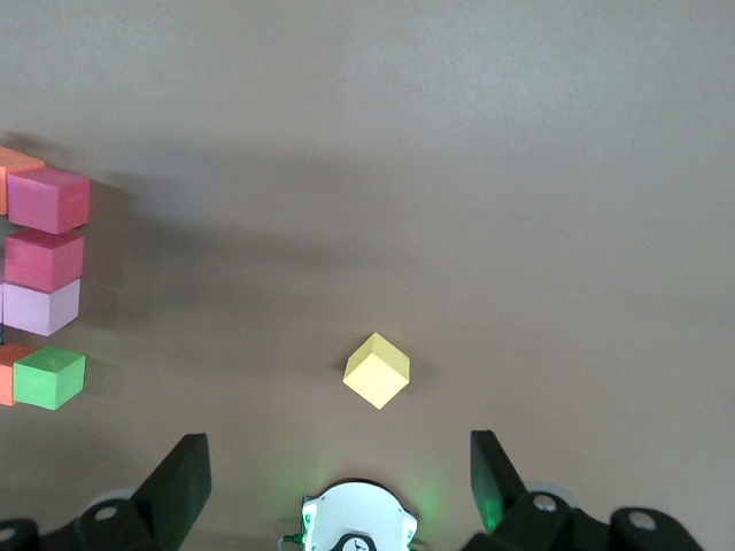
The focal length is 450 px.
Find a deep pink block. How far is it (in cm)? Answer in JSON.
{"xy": [47, 198], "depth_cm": 51.3}
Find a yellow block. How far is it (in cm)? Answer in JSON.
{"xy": [376, 373], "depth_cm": 57.0}
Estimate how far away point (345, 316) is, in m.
0.61
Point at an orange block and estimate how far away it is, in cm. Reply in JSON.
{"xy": [14, 161], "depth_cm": 53.0}
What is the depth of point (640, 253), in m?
0.54
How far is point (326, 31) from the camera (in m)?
0.49
